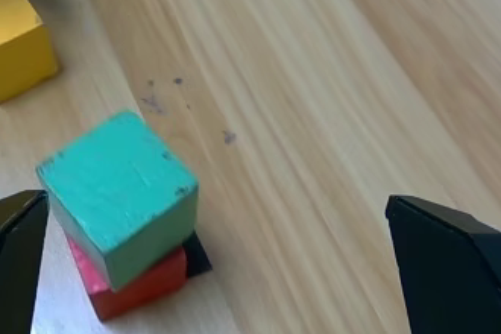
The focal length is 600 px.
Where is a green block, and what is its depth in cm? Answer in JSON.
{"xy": [123, 193], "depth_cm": 20.2}
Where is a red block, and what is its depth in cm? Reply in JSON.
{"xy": [167, 275], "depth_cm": 24.2}
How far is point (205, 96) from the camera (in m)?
0.314
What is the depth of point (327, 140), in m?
0.298
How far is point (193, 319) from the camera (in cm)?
25.6
